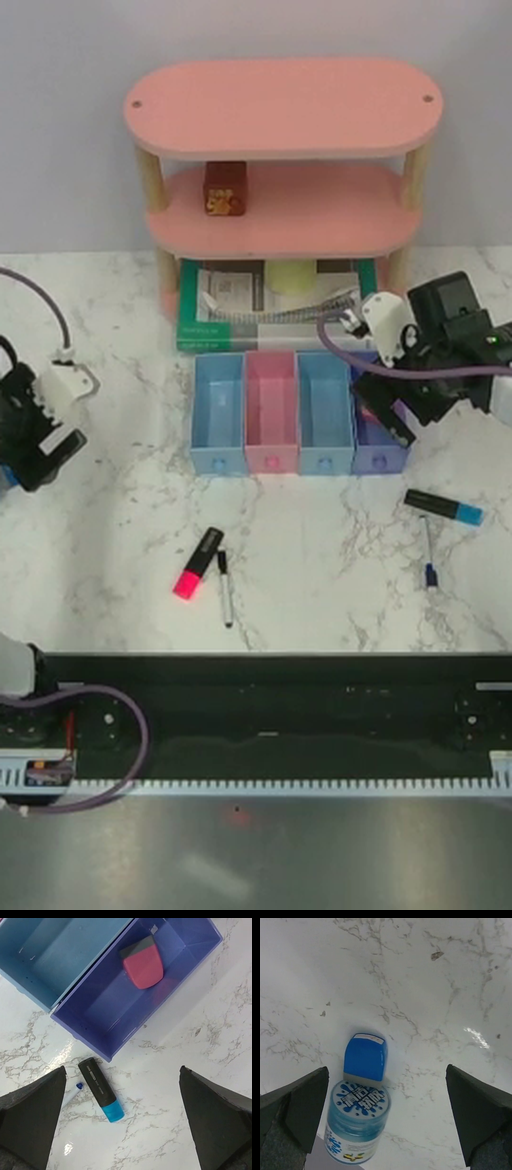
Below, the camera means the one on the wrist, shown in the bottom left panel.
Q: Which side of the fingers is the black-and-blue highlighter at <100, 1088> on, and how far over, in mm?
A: left by 31 mm
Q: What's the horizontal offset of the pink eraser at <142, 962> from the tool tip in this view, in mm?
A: right by 24 mm
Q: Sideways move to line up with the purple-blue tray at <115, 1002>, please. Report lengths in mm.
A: left by 9 mm
